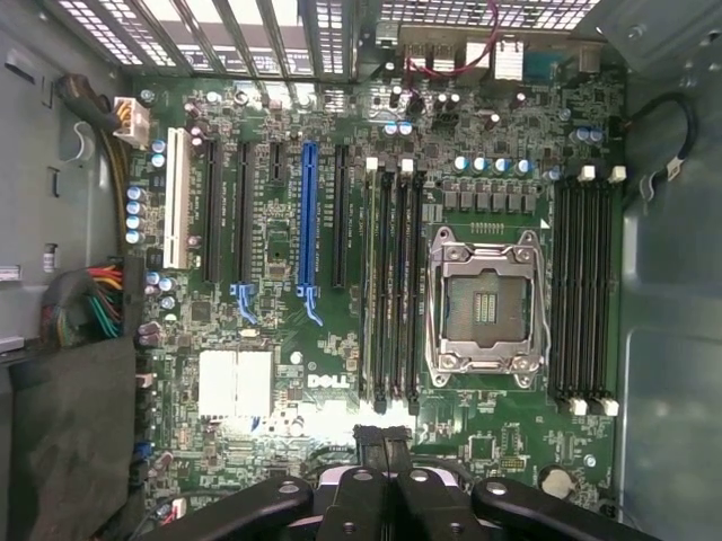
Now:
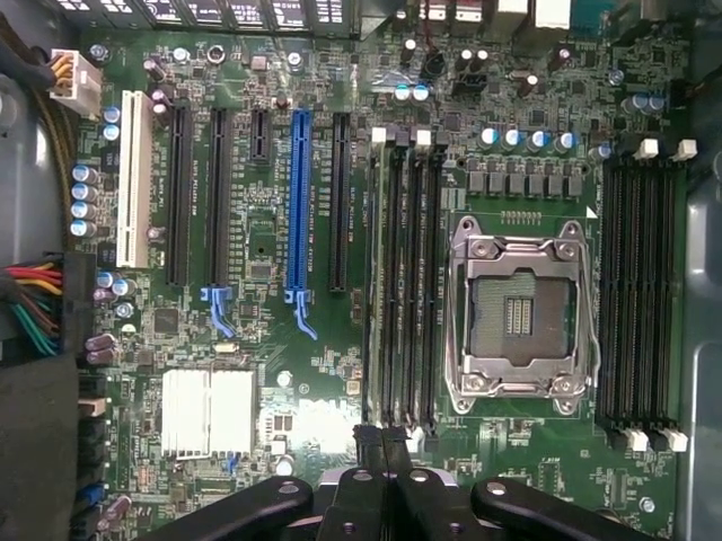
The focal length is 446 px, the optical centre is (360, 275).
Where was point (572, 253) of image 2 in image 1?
[528, 256]
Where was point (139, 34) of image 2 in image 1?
[179, 80]
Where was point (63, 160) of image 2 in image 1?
[119, 183]
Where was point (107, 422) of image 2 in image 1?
[153, 392]
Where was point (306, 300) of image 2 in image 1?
[314, 294]
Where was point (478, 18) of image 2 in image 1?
[451, 69]
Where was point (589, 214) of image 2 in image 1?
[543, 225]
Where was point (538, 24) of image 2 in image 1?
[497, 76]
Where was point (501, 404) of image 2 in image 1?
[471, 378]
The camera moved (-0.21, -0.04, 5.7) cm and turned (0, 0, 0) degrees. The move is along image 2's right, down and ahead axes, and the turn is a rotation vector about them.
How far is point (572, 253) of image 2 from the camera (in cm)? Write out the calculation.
In image 1: (528, 256)
Lens distortion: small
With the camera's turn undone = (528, 256) rotated by (0, 0, 0) degrees = (528, 256)
Disparity in x = 528 - 572 = -44 px
Pixels from centre = 528 - 360 = 168 px
Depth = (focal length * move right - pixels from centre * move ahead) / disparity = (446 * (-0.21) - 168 * 5.7) / (-44) = (-93.66 - 957.6) / (-44) = -1051.26 / (-44) = 23.9 cm
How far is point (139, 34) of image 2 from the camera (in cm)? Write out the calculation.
In image 1: (179, 80)
Lens distortion: small
With the camera's turn undone = (179, 80) rotated by (0, 0, 0) degrees = (179, 80)
Disparity in y = 80 - 34 = 46 px
Pixels from centre = 80 - 275 = -195 px
Depth = (focal length * move down - pixels from centre * move ahead) / disparity = (446 * (-0.04) - (-195) * 5.7) / 46 = (-17.84 - (-1111.5)) / 46 = 1093.66 / 46 = 23.8 cm
